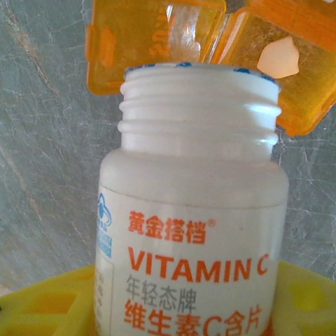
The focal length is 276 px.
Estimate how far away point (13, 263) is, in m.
0.424
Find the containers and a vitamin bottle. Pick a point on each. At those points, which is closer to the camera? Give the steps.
Containers: pixel (236, 43), depth ≈ 8.9 cm
Vitamin bottle: pixel (191, 230), depth ≈ 5.1 cm
Depths: 5.1 < 8.9
Answer: vitamin bottle
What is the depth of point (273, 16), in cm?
7.5
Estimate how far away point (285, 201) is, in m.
0.062
